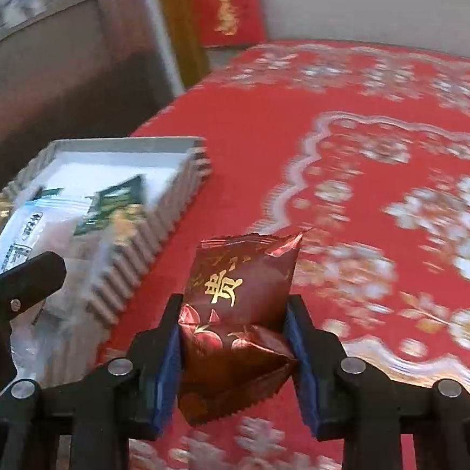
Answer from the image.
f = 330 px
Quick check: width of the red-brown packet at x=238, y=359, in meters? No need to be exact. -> Close to 0.03 m.
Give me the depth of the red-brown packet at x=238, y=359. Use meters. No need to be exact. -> I'd estimate 0.09 m.
